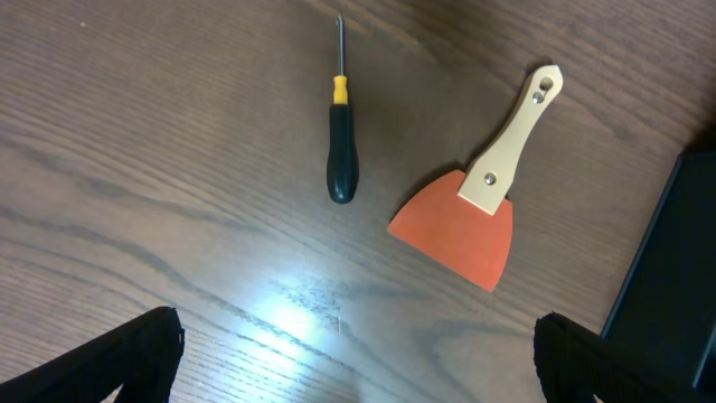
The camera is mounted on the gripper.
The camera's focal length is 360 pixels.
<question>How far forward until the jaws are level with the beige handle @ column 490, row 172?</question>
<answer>Around 195 millimeters forward.</answer>
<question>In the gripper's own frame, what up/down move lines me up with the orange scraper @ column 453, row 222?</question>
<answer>It's 67 millimeters down.</answer>
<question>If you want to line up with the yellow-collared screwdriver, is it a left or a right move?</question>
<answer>I'd say left.</answer>
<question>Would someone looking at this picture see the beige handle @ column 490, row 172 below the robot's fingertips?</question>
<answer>No.</answer>
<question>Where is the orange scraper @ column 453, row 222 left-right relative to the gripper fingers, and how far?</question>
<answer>It's 73 millimeters right.</answer>
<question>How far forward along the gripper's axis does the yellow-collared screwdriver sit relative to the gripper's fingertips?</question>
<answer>Approx. 189 millimeters.</answer>
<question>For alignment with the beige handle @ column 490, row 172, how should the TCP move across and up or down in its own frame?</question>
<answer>It's 102 millimeters right and 33 millimeters down in the gripper's frame.</answer>
